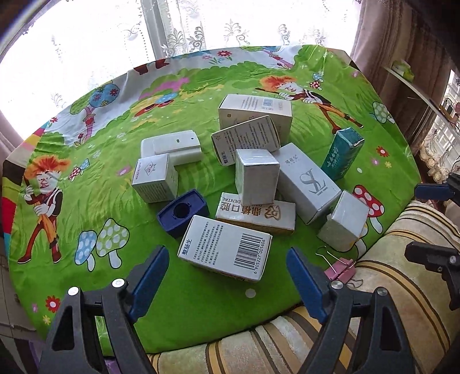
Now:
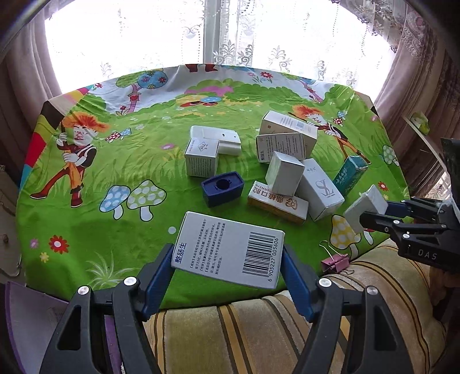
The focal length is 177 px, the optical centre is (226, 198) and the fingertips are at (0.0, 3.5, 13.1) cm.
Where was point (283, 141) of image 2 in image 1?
[247, 132]
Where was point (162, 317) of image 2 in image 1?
[156, 361]
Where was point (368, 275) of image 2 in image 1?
[378, 282]
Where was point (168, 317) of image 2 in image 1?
[161, 359]
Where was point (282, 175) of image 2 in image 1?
[251, 182]
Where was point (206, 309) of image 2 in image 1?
[195, 350]
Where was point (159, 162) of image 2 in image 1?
[117, 194]
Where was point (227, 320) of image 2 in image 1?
[214, 364]
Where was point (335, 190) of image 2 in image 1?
[327, 180]
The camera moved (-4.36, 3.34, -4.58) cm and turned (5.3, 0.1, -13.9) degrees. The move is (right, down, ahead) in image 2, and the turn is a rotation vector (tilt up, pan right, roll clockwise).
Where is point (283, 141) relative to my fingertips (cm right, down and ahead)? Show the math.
Match in image 1: (247, 132)
Lens distortion: too large to triangulate
Estimated depth: about 22.8 cm
Right of the camera: about 7.9 cm
Down from the camera: about -7.9 cm
From the fingertips = (right, down, depth) - fingertips = (7.9, -7.9, 22.8) - (0.0, 3.5, 13.1) = (7.9, -11.4, 9.7) cm
Would closing now pinch that exact spot? no
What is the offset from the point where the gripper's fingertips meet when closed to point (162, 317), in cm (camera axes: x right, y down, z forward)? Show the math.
Match in image 1: (156, 361)
Lens distortion: too large to triangulate
Estimated depth: about 13.1 cm
Right of the camera: about -6.1 cm
Down from the camera: about 11.2 cm
From the fingertips = (right, down, depth) - fingertips = (-6.1, 11.2, 13.1) - (0.0, 3.5, 13.1) = (-6.1, 7.7, 0.0) cm
Would closing now pinch that exact spot? no
